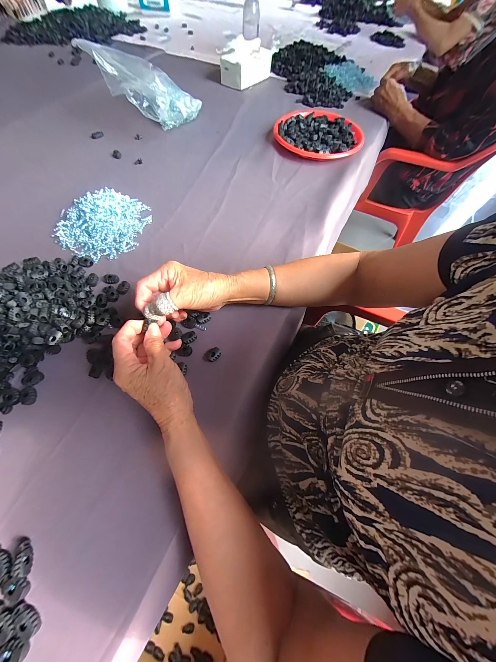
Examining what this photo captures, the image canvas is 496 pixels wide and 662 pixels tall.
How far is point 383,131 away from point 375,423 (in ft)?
2.916

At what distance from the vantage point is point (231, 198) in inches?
19.38

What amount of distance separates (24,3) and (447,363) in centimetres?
219.5

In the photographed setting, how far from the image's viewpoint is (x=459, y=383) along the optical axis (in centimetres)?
16.1

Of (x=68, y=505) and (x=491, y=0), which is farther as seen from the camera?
(x=491, y=0)

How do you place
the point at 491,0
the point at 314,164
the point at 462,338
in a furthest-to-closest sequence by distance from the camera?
1. the point at 491,0
2. the point at 314,164
3. the point at 462,338

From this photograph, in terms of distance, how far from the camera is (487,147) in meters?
0.551

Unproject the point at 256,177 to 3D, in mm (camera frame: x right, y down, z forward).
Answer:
(20, -365, 530)

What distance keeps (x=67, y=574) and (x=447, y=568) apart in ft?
1.103

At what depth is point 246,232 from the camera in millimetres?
450

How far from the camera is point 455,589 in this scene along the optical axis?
0.119 metres

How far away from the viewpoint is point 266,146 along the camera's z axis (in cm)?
58.7

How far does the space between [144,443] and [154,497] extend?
0.061 metres

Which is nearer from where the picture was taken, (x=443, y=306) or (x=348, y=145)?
(x=443, y=306)

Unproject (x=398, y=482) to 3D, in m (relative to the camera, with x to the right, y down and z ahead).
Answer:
(0.106, 0.107, 0.156)

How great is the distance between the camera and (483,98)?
0.539 m

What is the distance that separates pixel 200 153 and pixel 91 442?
656mm

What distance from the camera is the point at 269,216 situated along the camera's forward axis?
47.7 centimetres

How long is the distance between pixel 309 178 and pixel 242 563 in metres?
0.674

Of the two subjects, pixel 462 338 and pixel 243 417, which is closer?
pixel 462 338

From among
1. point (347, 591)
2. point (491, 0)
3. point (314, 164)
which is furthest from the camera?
point (491, 0)

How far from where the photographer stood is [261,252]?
16.68 inches

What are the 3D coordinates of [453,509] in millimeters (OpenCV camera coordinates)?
(118, 102, 127)
